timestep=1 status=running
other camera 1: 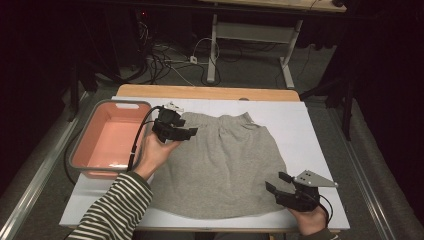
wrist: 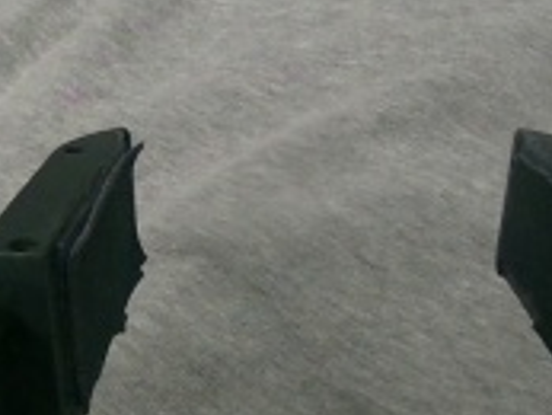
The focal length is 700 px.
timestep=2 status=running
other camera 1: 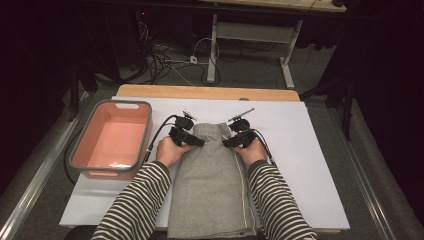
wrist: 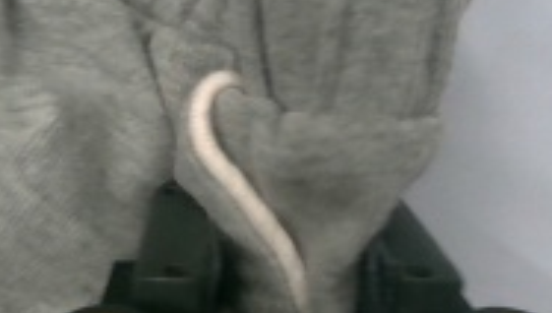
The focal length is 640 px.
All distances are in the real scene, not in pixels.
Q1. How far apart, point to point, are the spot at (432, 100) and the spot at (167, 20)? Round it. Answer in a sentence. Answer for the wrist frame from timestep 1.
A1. It's about 9cm.

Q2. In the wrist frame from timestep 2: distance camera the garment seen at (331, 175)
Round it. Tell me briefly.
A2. Around 8cm.

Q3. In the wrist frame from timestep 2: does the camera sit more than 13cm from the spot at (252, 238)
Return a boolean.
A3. false

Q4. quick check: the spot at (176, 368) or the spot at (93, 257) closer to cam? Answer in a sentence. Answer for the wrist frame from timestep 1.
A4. The spot at (93, 257) is nearer.

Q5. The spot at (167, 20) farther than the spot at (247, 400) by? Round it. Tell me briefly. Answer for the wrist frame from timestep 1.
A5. Just about 7cm.

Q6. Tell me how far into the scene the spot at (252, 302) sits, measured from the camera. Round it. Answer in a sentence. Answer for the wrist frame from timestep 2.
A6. The depth is 8cm.

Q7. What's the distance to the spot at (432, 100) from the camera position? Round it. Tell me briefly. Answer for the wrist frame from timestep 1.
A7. Looks like 18cm.

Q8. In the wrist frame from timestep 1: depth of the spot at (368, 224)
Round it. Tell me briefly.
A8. 16cm.

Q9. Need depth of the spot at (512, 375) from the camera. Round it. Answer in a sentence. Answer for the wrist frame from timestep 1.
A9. It's about 14cm away.

